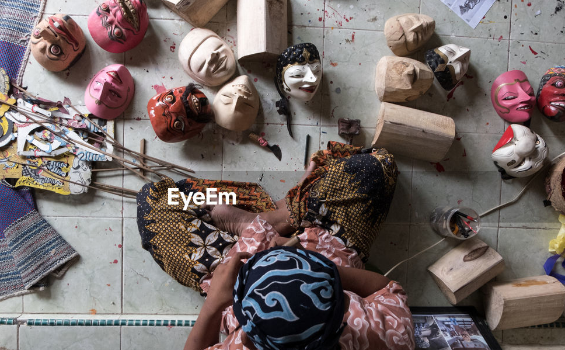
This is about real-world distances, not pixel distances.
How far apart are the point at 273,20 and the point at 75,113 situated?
1.30 metres

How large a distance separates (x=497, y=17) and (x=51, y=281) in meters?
3.24

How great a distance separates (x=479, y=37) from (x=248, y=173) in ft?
5.61

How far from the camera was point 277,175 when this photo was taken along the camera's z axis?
2.41 meters

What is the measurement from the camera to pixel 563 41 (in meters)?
2.66

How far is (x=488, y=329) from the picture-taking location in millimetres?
2451

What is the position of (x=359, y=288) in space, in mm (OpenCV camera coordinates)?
(340, 509, 1719)

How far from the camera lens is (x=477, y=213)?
2484 mm

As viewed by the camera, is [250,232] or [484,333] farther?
[484,333]

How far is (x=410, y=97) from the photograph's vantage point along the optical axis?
2.42m

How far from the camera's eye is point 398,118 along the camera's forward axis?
2.30 metres

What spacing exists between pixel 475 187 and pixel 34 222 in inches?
108

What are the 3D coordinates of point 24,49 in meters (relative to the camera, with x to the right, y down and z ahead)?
(-1.54, -0.75, 2.28)

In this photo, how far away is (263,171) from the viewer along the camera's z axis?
7.90 feet

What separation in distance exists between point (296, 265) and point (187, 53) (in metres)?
1.58

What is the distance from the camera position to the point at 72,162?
2.25 meters

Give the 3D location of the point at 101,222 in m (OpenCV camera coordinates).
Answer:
(-1.11, 0.29, 2.30)

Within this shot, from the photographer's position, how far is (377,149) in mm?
2267

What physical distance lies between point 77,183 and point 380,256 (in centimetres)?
191

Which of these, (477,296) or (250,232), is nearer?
(250,232)

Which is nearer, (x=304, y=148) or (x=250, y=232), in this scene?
(x=250, y=232)
